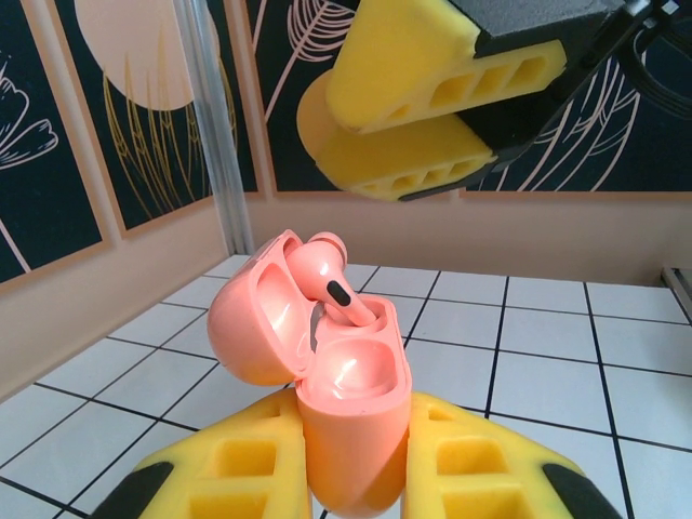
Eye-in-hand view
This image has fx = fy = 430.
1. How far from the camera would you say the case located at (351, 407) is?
~7.2 centimeters
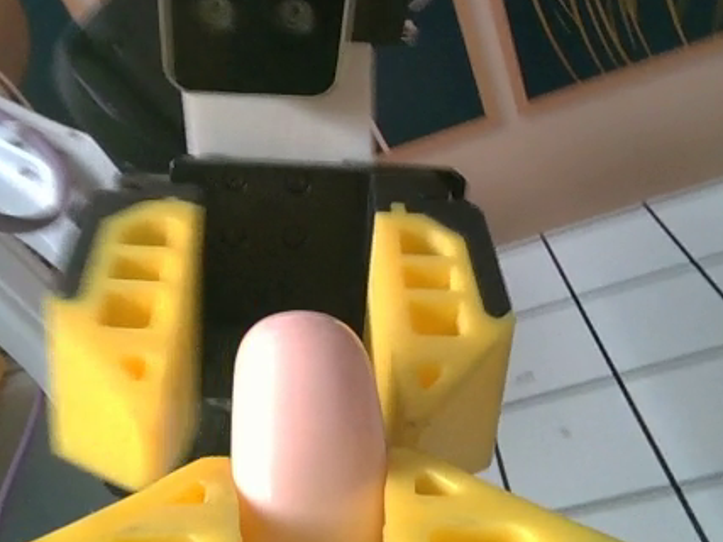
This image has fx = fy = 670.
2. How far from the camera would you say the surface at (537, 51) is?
~66.7 centimeters
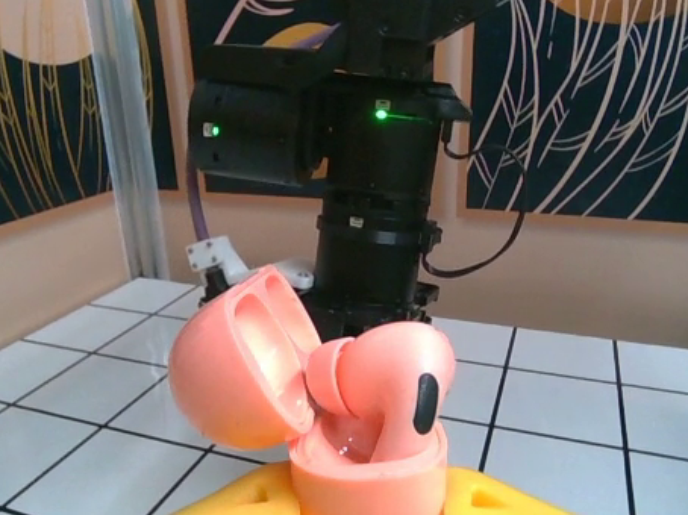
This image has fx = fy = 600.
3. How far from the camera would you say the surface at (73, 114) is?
~74.6 centimeters
